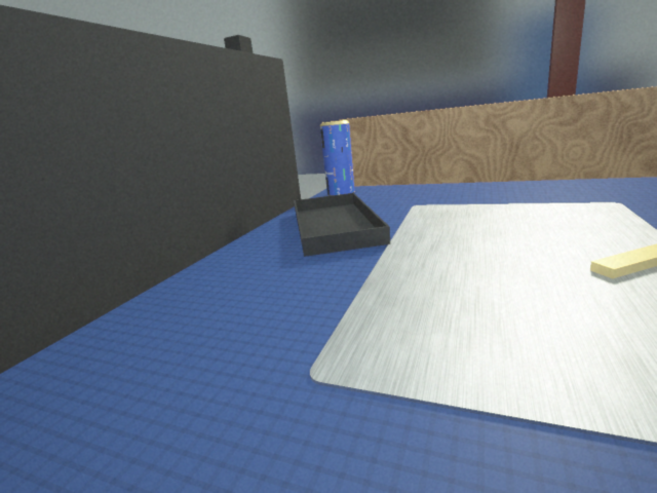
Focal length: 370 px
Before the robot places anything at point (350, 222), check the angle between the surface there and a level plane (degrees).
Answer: 0°.
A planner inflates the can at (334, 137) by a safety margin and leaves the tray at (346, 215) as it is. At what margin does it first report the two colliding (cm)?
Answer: 8.3 cm.
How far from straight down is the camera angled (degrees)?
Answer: 71°.
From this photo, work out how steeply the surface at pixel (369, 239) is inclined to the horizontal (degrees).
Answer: 90°.
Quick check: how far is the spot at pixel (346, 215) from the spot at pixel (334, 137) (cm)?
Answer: 18.2 cm.
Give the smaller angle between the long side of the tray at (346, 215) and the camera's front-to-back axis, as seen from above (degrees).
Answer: 5°.
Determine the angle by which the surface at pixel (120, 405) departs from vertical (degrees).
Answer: 90°.
